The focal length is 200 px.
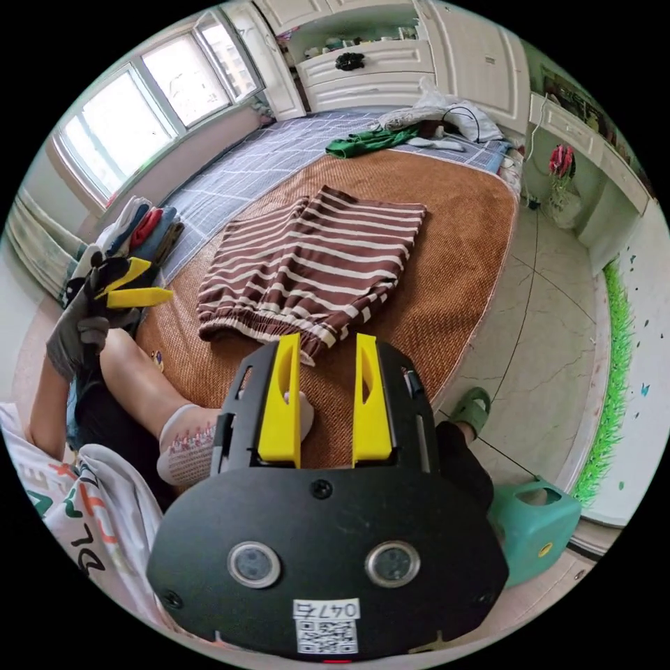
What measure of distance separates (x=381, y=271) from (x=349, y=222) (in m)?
0.168

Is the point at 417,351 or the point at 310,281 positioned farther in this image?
the point at 310,281

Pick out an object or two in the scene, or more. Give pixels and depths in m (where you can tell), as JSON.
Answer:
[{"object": "grey checked bedsheet", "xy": [244, 174], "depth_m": 0.719}, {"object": "crumpled green garment", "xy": [363, 142]}, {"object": "woven orange-brown mat", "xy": [453, 237], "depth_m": 0.303}]

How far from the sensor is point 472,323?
0.244 metres

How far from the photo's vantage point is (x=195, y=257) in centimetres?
48.6

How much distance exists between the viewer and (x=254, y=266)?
373mm

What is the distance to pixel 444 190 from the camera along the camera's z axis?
36.3cm

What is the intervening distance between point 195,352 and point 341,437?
33.0cm

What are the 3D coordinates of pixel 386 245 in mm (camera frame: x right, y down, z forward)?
(87, -172, 320)

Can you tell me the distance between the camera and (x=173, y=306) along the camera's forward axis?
0.418 m

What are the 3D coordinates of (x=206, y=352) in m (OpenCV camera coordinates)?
(-0.258, 0.020, 0.333)

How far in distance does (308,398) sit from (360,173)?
62.2 centimetres

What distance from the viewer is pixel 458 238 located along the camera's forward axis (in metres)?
0.301

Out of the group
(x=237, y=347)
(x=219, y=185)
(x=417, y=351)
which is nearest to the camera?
(x=417, y=351)

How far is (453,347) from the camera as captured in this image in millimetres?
241

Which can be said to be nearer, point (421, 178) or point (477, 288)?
point (477, 288)

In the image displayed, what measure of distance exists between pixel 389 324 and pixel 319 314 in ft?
0.335

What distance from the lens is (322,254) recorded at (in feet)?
1.128
